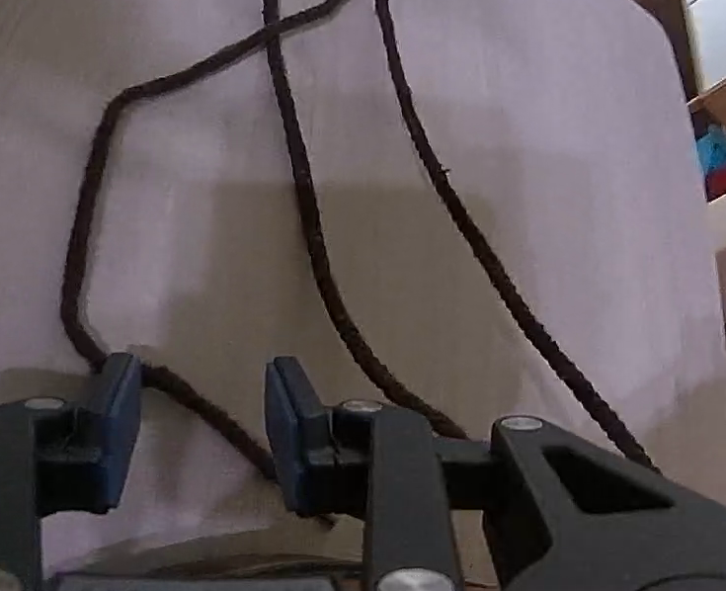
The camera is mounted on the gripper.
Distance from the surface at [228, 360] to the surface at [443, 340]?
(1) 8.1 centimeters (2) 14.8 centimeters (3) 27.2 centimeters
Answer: 1
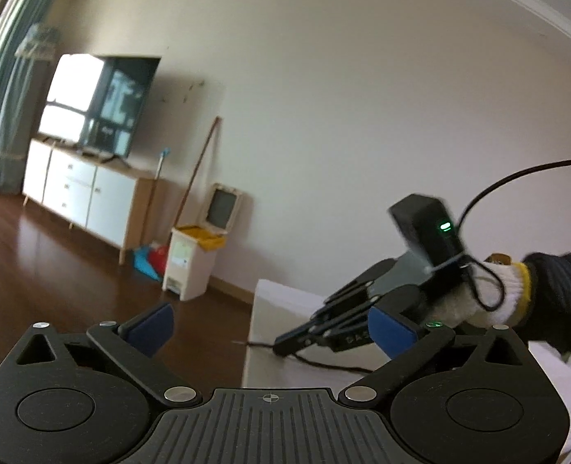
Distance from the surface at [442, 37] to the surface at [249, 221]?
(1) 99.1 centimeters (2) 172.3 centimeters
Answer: 2
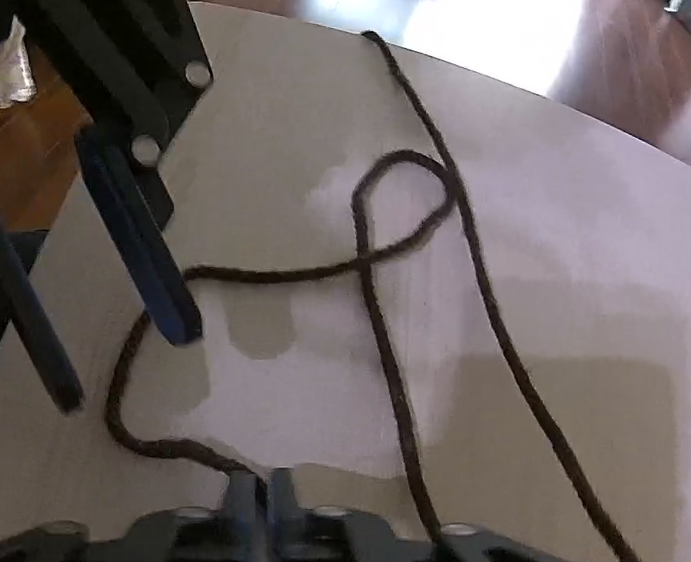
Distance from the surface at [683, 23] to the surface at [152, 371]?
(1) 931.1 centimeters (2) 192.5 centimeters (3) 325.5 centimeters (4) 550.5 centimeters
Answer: 3
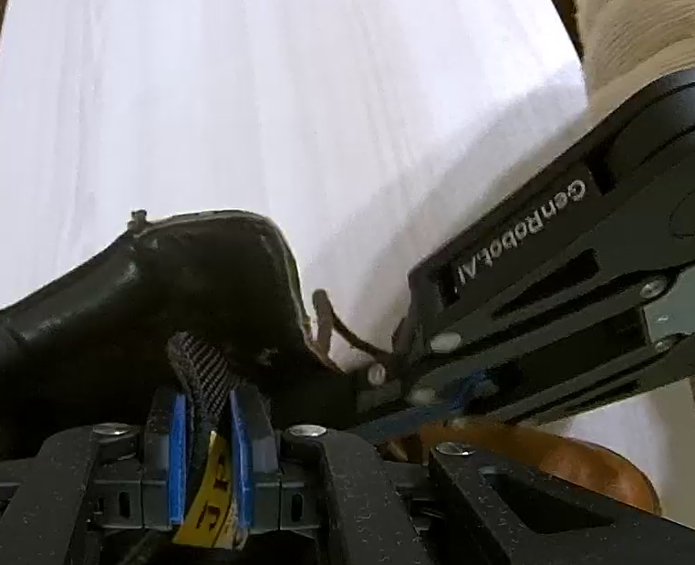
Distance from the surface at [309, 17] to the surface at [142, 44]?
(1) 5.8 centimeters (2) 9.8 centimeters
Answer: 2
